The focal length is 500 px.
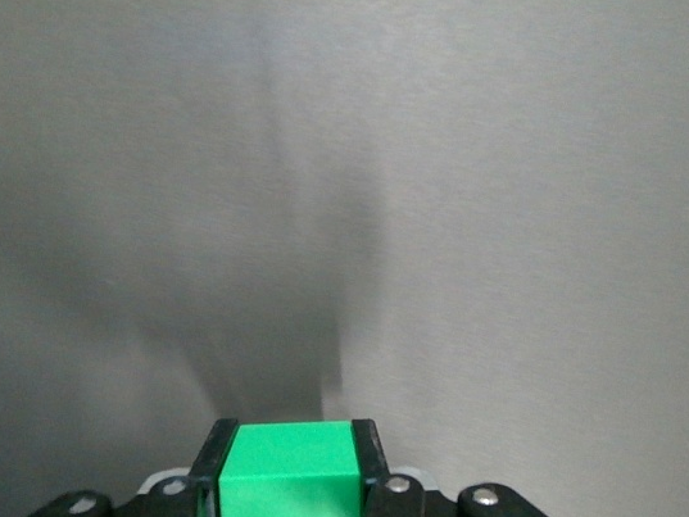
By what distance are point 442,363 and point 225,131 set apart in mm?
116

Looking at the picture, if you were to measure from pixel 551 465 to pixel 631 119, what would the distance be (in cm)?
13.4

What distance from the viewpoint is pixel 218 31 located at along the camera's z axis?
0.17 m

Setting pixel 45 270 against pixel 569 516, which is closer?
pixel 45 270

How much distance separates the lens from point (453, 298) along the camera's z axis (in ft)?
0.61

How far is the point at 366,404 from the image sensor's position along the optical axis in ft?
0.62

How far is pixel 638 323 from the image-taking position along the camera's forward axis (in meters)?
0.19

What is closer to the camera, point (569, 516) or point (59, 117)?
point (59, 117)

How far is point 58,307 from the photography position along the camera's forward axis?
17.7 centimetres

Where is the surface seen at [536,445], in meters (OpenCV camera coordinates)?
(0.076, 0.074, 0.194)

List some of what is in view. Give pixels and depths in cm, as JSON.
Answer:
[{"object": "small bright green cube", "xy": [286, 495], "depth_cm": 12.4}]

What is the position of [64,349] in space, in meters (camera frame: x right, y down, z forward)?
(-0.104, 0.034, 0.179)

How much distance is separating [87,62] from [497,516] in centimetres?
18.2

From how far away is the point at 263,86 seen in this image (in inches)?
6.81

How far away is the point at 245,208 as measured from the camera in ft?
0.58

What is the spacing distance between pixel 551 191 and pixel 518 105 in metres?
0.03

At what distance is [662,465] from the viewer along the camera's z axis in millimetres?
198
